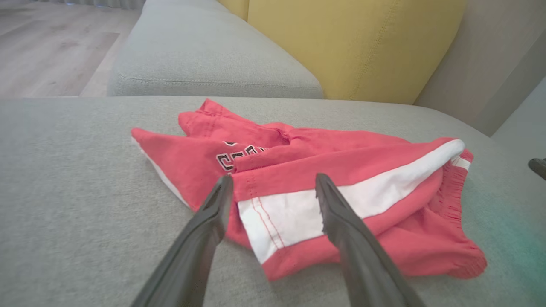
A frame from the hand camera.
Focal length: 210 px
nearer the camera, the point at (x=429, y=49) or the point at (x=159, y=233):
the point at (x=159, y=233)
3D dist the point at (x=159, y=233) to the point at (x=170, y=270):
10 centimetres
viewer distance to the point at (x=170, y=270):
6 centimetres
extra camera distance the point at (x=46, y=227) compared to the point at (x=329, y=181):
4 centimetres
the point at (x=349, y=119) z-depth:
34 centimetres
